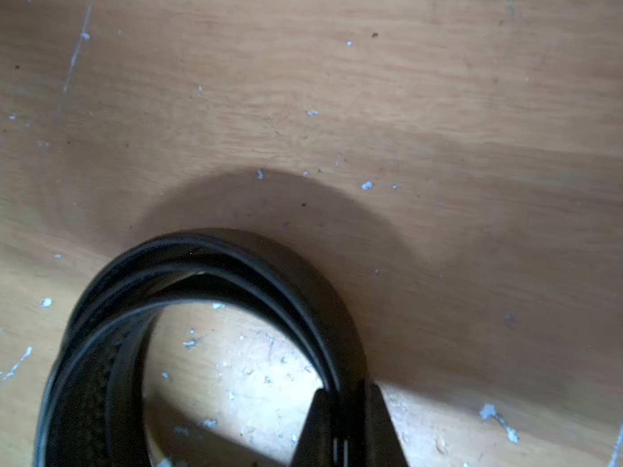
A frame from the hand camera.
[request] Does the gap between the lens and the spot at column 480, row 422 exceed 3 inches?
[reply] Yep
[request] Determine whether the spot at column 199, row 435 is positioned at a distance of less than 3 inches from the camera.
[reply] Nope
[request] How long would a straight line from the spot at column 480, row 422 to the spot at column 39, row 313 be?
[reply] ~8.6 inches
[request] Along the viewing direction, how far away is the spot at column 597, row 253?
[reply] ~3.7 inches
[request] Is the spot at column 372, row 241 located more distant from the camera compared to the spot at column 39, row 313?
[reply] Nope
[request] The spot at column 372, row 241 to the spot at column 16, row 374, how far?
[reply] ~8.1 inches
